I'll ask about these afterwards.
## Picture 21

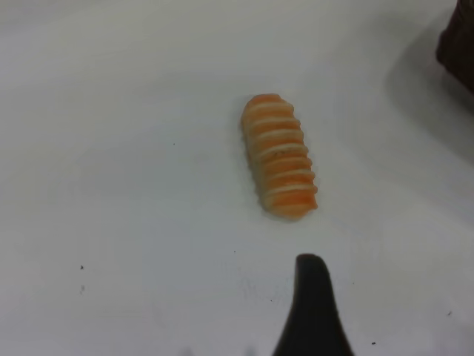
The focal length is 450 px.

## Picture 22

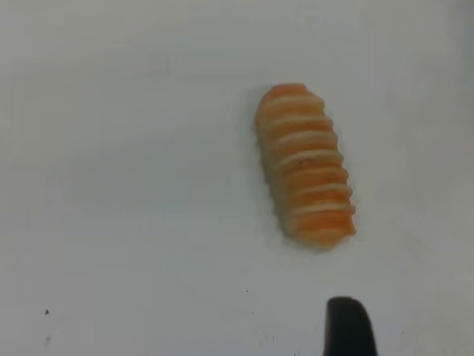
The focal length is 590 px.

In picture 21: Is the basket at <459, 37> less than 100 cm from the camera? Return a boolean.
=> true
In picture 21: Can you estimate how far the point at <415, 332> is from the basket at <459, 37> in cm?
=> It's about 31.9 cm.
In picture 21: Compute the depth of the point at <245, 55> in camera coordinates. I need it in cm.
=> The camera is 56.2 cm from the point at <245, 55>.
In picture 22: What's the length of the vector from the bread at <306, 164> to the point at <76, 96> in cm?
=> About 21.2 cm.
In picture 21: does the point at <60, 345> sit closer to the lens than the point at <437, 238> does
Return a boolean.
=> true
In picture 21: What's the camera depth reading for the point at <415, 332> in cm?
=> I'd estimate 45.2 cm.
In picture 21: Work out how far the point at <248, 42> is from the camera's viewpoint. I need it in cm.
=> Close to 57.0 cm.
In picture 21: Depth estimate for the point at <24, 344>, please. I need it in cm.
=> It's roughly 41.7 cm from the lens.
